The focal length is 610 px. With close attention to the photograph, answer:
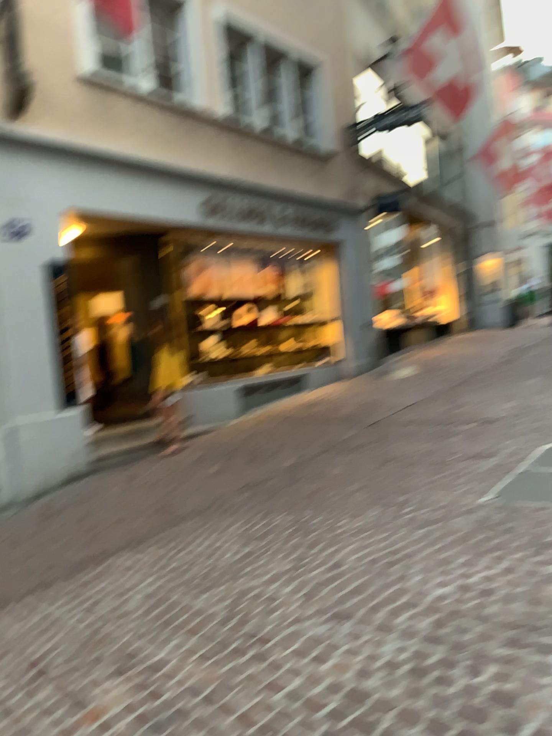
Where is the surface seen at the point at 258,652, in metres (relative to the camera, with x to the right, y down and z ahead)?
(-0.07, 1.27, 2.65)

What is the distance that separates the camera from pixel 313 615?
9.43 feet

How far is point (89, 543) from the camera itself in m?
4.82

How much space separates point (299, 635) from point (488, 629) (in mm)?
809

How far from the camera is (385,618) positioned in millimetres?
2699

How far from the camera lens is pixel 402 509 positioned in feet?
13.3

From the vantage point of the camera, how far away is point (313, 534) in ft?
13.0

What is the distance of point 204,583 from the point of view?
357 cm

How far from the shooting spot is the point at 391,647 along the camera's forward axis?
247 cm

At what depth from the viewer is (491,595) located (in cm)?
270

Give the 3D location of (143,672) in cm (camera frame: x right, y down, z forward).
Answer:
(-58, 138, 270)

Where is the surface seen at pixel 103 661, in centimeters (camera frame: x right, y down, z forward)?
(-81, 142, 289)

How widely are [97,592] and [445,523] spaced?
2.16 meters

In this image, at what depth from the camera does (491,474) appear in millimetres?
4387
